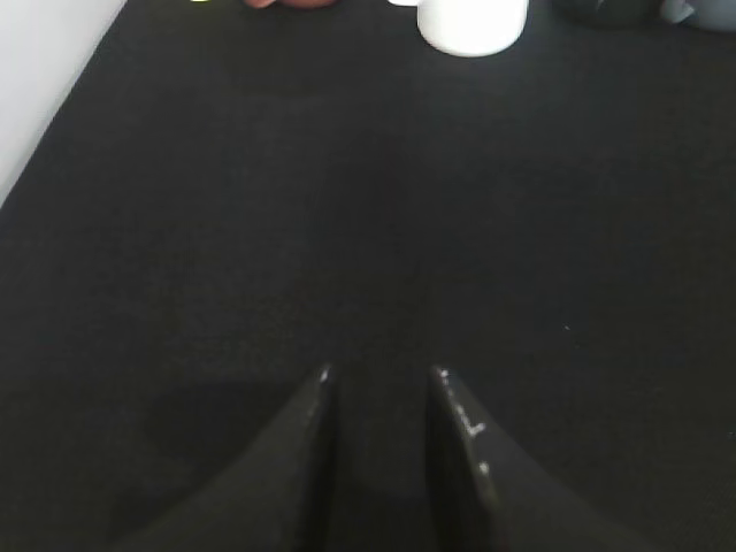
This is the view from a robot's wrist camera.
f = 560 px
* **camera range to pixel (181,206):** 37.7 centimetres.
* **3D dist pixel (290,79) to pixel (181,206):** 14.6 centimetres.
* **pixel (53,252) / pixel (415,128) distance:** 25.7 centimetres.
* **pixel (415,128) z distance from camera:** 41.8 centimetres.
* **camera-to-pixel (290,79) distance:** 45.4 centimetres.
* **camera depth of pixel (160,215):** 37.3 centimetres.
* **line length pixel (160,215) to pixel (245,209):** 5.5 centimetres.
